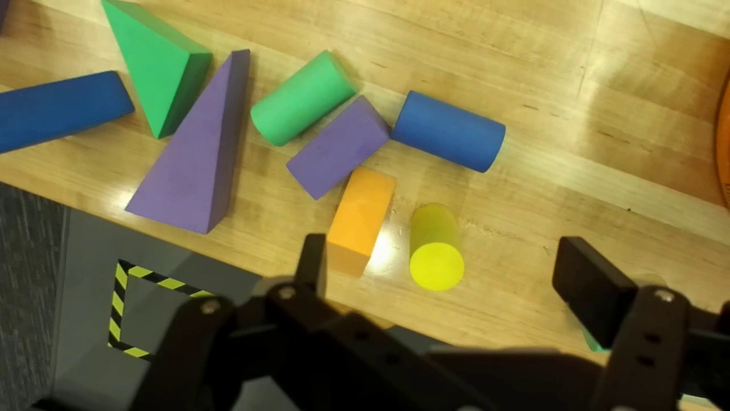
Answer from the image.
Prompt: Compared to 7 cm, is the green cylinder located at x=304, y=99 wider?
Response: No

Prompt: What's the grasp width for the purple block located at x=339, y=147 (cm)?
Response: Best guess: 3.7 cm.

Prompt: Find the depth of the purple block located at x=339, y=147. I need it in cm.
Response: It's 31.0 cm away.

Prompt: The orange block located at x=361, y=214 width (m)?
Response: My estimate is 0.037 m.

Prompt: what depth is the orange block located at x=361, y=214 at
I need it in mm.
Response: Somewhere near 322 mm.

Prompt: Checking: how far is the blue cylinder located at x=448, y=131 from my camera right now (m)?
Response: It's roughly 0.287 m from the lens.

